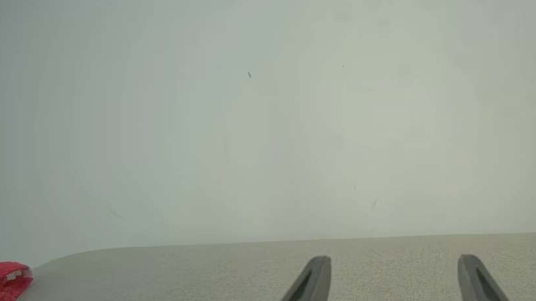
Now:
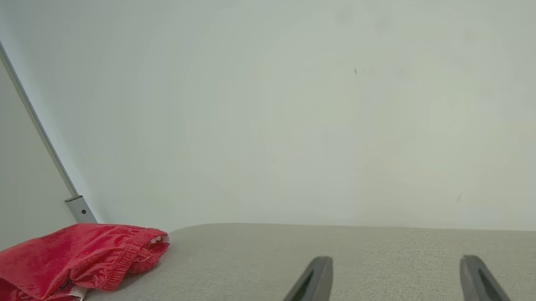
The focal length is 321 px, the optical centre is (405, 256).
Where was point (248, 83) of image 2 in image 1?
[126, 89]
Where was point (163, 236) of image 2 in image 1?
[23, 269]
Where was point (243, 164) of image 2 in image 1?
[130, 181]
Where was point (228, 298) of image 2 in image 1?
out of view
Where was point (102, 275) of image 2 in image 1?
out of view
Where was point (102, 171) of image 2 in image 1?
out of view
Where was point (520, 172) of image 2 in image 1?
[428, 176]
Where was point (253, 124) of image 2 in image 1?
[136, 135]
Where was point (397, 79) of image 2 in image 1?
[293, 83]
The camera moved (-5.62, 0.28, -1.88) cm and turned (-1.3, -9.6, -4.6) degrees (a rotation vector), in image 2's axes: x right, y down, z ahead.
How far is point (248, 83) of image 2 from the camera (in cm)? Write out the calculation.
Same point in image 1: (126, 89)
Lens distortion: too large to triangulate
Depth by eye: about 61.9 cm
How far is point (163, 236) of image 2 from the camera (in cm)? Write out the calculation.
Same point in image 1: (23, 269)
Lens distortion: too large to triangulate
Depth by eye: about 50.0 cm
